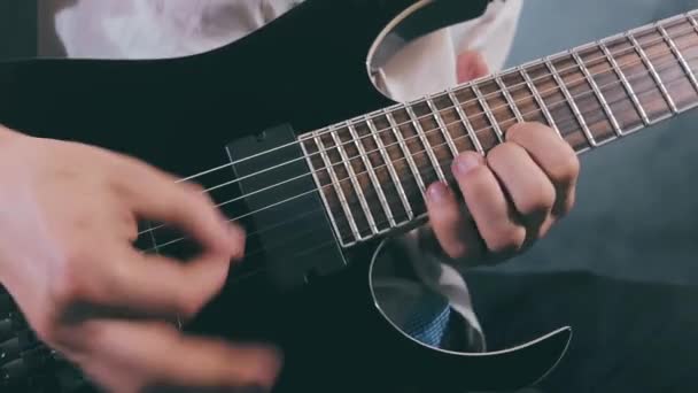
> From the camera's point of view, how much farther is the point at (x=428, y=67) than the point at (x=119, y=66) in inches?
6.4 inches.
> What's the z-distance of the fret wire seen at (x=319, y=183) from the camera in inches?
18.0 inches.
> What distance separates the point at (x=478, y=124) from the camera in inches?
19.1 inches.
